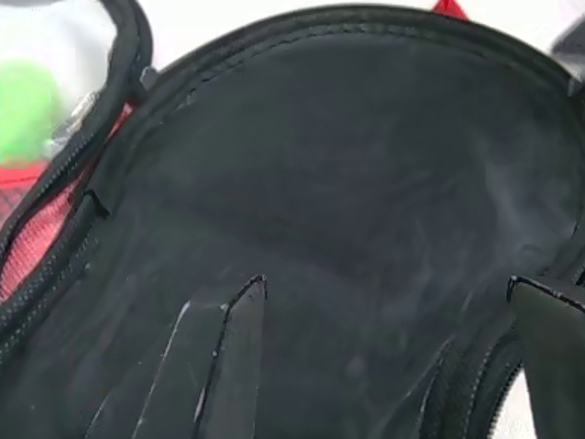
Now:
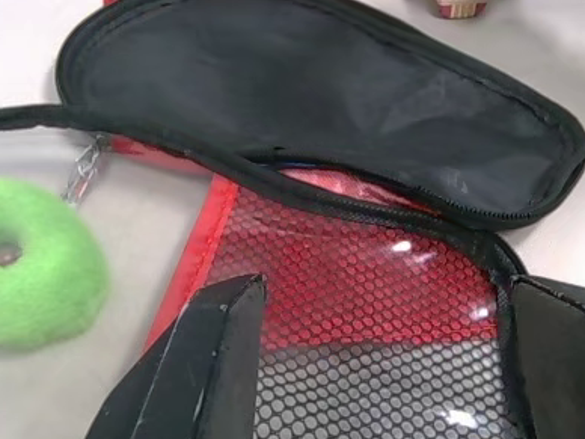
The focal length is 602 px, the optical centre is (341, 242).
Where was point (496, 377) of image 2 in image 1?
hidden
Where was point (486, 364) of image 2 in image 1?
hidden
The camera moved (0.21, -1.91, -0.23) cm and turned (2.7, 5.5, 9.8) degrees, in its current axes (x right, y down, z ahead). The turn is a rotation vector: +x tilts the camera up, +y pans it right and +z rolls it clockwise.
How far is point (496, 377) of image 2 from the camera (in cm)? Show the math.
Same point in image 1: hidden, so can't triangulate
Depth ≈ 17.8 cm
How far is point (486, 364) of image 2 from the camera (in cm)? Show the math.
Same point in image 1: hidden, so can't triangulate
Depth ≈ 18.2 cm
